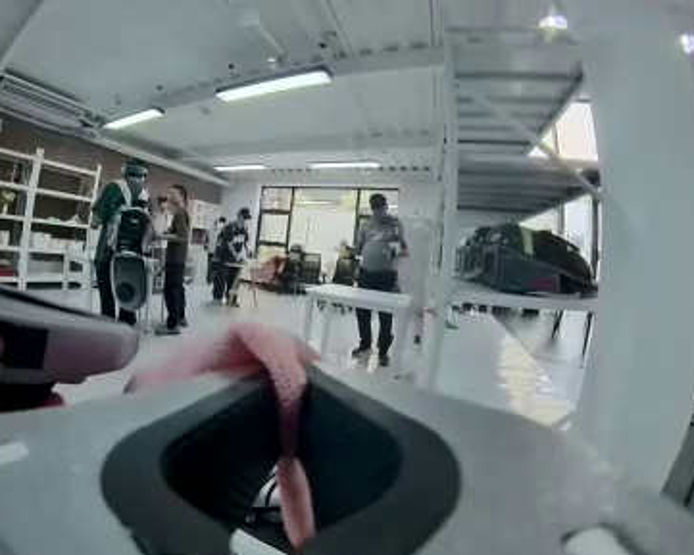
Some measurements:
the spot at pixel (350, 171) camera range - 4.891 metres
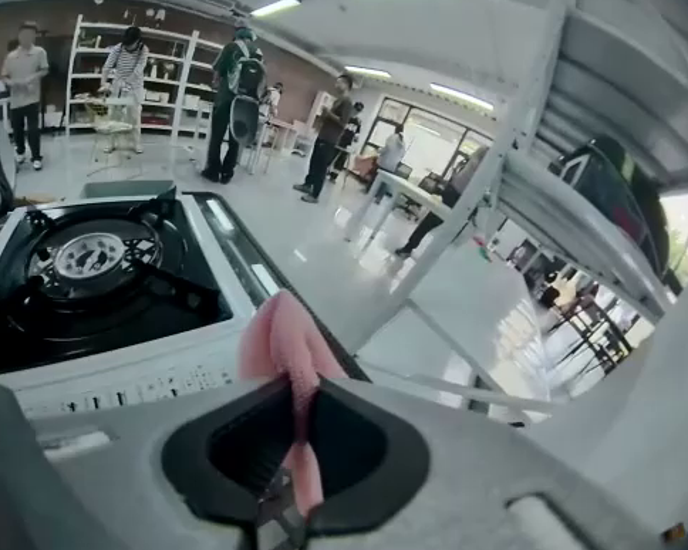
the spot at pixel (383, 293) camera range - 1.733 metres
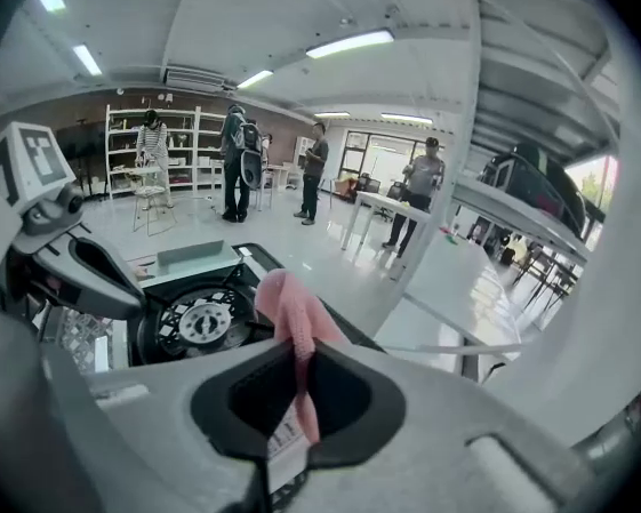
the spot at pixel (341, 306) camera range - 1.351 metres
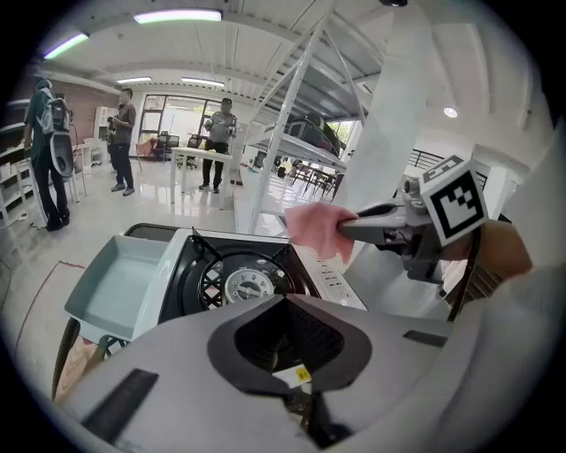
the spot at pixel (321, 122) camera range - 0.668 metres
